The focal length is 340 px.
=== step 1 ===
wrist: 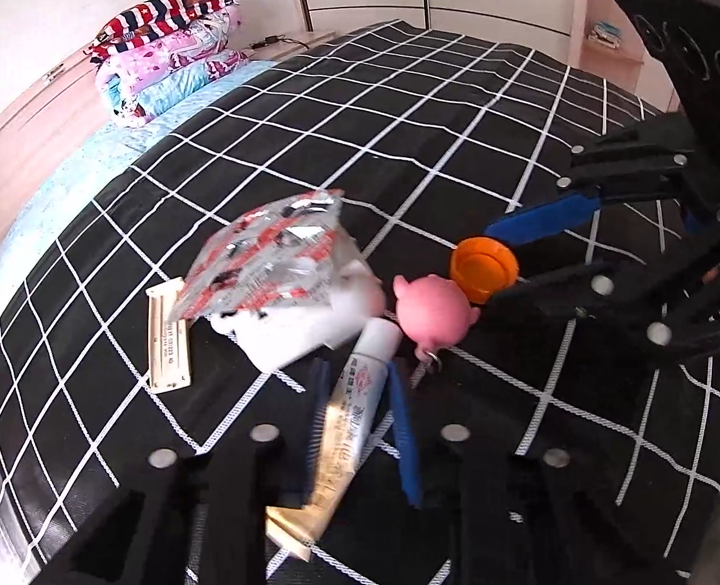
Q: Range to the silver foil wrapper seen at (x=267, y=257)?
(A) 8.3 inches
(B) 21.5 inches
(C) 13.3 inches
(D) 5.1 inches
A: (D) 5.1 inches
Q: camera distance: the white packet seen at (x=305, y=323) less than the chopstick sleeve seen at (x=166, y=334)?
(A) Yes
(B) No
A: (A) Yes
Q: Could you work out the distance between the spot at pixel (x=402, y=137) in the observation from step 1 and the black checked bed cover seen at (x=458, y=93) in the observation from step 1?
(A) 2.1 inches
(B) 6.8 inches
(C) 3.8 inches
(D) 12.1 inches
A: (C) 3.8 inches
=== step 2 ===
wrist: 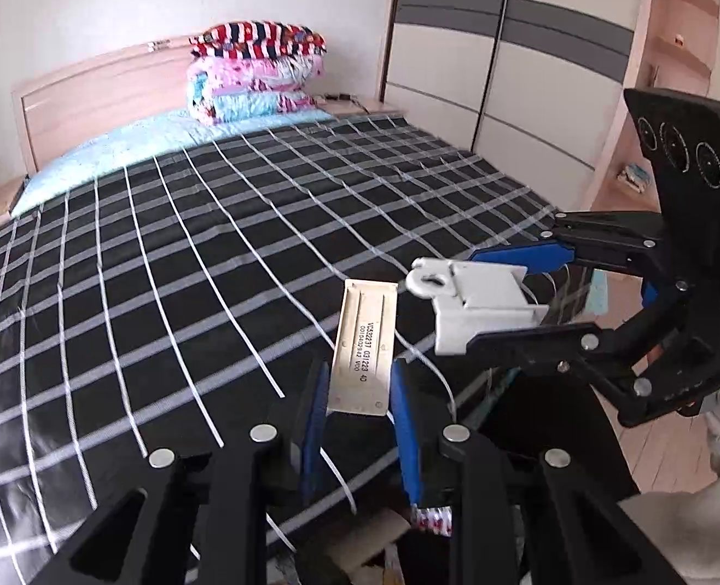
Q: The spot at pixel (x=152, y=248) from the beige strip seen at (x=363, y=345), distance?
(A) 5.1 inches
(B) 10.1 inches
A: (B) 10.1 inches
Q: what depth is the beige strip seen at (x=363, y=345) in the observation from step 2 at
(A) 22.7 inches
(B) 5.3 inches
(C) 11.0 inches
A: (B) 5.3 inches
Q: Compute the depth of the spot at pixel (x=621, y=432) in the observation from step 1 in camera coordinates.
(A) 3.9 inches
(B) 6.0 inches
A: (A) 3.9 inches
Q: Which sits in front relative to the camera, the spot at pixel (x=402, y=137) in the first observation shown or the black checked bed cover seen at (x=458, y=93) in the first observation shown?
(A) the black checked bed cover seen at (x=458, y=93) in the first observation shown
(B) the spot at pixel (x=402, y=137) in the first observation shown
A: (B) the spot at pixel (x=402, y=137) in the first observation shown
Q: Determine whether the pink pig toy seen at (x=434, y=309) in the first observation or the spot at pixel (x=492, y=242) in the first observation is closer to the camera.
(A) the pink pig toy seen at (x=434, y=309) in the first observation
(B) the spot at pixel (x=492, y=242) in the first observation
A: (A) the pink pig toy seen at (x=434, y=309) in the first observation
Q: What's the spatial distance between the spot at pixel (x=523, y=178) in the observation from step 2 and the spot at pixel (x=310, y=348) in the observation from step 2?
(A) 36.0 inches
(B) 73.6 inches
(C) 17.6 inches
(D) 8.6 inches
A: (B) 73.6 inches
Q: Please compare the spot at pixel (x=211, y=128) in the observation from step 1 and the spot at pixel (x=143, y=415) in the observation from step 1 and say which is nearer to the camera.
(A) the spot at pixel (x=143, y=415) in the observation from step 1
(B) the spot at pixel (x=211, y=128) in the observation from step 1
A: (A) the spot at pixel (x=143, y=415) in the observation from step 1
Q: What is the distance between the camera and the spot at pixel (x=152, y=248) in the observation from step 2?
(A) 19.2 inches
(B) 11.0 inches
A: (B) 11.0 inches
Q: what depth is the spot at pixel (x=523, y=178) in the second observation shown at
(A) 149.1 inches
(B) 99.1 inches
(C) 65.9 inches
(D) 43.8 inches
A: (C) 65.9 inches
